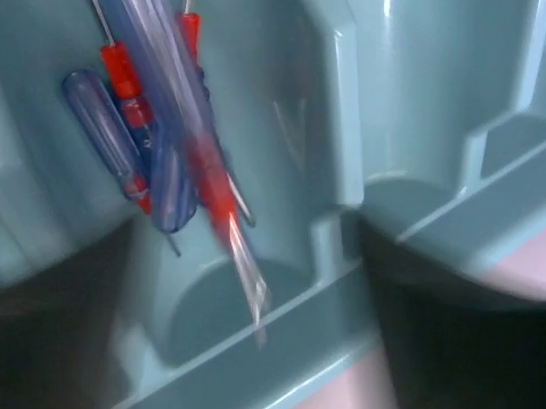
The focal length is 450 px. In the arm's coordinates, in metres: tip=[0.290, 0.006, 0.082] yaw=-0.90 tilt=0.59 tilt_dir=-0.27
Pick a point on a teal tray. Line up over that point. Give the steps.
Teal tray: pixel (406, 19)
Going straight down, the gripper lands at: (180, 142)
Gap right in the picture ~ 0.142 m
Gap up in the picture ~ 0.031 m
Picture right, in the arm's axes = (cos(yaw), sin(yaw)) = (cos(-0.90), sin(-0.90)) = (0.622, -0.783)
Picture up, in the arm's axes = (-sin(yaw), cos(yaw)) = (0.783, 0.622)
Move = gap right * picture right + gap up * picture up = 0.142 * (0.622, -0.783) + 0.031 * (0.783, 0.622) = (0.113, -0.092) m
Goal = tip + move = (0.290, 0.006) + (0.113, -0.092) = (0.403, -0.086) m
Length of the move = sqrt(0.113**2 + (-0.092)**2) = 0.146 m
Lined up already (within 0.02 m)? 0.146 >= 0.02, so no
